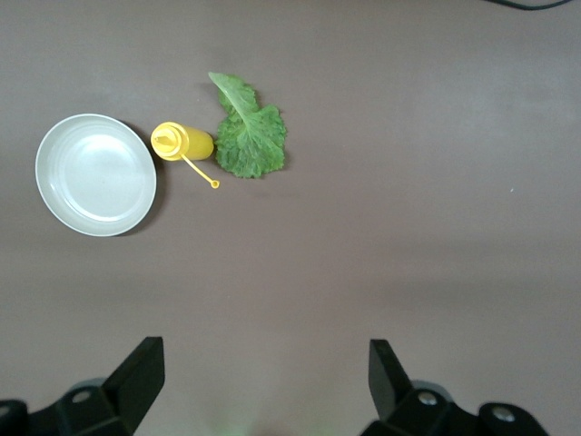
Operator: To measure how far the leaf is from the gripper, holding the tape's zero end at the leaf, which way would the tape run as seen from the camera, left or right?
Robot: Right.
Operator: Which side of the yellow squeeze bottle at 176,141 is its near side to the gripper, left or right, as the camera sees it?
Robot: Right.
